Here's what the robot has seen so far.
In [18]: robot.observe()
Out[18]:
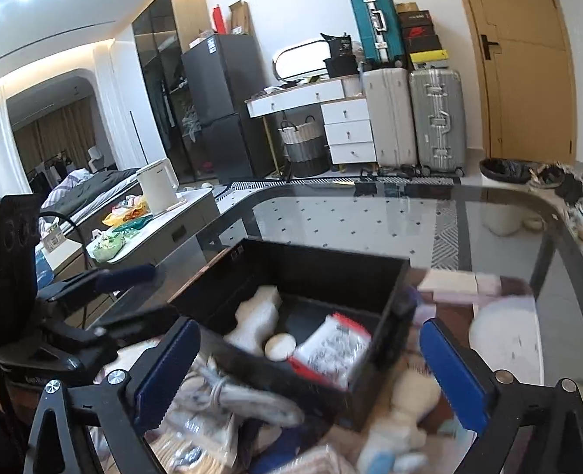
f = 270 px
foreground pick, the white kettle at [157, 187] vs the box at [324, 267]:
The box
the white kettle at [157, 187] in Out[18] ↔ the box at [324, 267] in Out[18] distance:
109 cm
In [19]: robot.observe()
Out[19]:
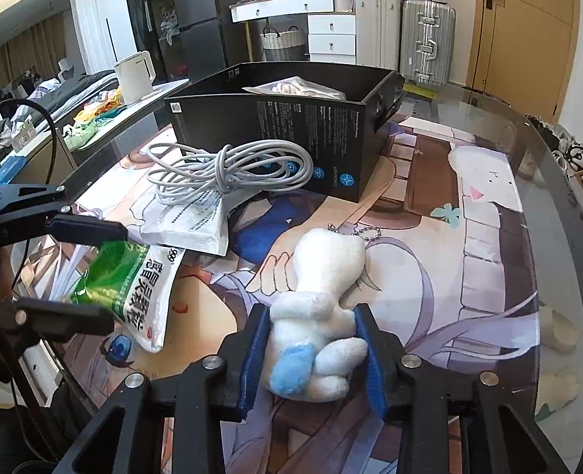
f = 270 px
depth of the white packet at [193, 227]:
16 cm
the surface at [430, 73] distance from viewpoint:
134 cm
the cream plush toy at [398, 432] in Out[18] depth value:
12 cm
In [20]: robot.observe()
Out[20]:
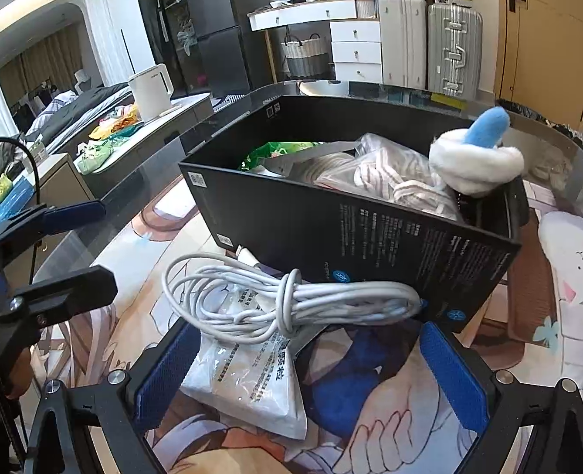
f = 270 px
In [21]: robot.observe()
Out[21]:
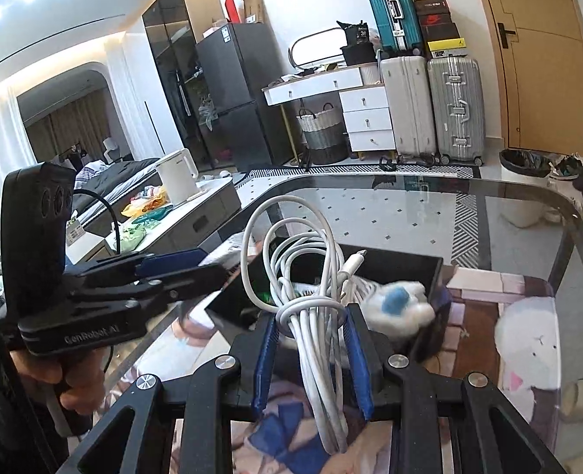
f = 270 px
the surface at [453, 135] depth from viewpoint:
143 cm
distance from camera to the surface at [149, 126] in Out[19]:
37 cm
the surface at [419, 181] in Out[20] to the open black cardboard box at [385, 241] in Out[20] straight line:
4 cm
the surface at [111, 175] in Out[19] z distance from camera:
27 cm
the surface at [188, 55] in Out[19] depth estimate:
199 cm
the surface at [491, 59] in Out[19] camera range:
132 cm
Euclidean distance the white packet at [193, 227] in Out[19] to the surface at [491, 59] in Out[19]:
247 cm
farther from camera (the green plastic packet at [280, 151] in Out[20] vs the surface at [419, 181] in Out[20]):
The green plastic packet at [280, 151] in Out[20]
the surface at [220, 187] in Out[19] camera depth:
17 cm
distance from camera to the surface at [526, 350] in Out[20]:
10 cm
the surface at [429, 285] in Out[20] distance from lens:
11 cm
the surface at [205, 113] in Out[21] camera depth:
254 cm
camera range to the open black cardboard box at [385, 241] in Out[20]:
10 cm
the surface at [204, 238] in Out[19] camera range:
16 cm
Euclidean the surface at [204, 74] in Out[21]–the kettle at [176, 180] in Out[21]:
172 cm
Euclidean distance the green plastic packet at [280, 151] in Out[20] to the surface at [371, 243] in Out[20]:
7 cm
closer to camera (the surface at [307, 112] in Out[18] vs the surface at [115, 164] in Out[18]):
The surface at [307, 112] in Out[18]
